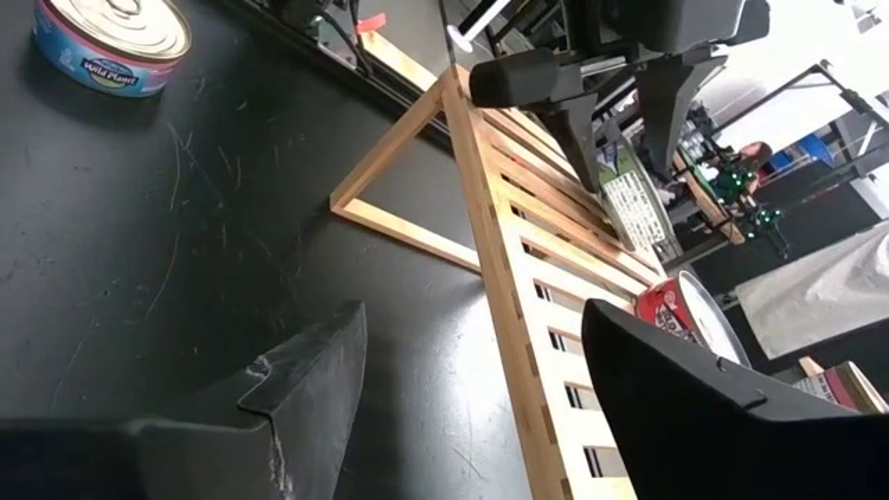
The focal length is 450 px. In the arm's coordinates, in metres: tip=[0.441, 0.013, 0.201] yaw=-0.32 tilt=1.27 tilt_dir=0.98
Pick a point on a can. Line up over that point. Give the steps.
Can: pixel (115, 42)
Spot straight below the gripper: below the image
Gap right in the image ≈ -0.158 m
Gap up in the image ≈ 0.228 m
Image right, in the arm's axes = (cos(yaw), sin(yaw)) = (cos(-0.32), sin(-0.32)) = (0.949, -0.315)
Image up, in the arm's axes = (-sin(yaw), cos(yaw)) = (0.315, 0.949)
Move = gap right · image right + gap up · image up = -0.158 · (0.949, -0.315) + 0.228 · (0.315, 0.949) = (-0.078, 0.266) m
Target = tip + move = (0.441, 0.013) + (-0.078, 0.266) = (0.363, 0.279) m
Distance to move = √((-0.078)² + 0.266²) = 0.277 m
Lined up already (within 0.02 m)? 0.277 ≥ 0.02, so no
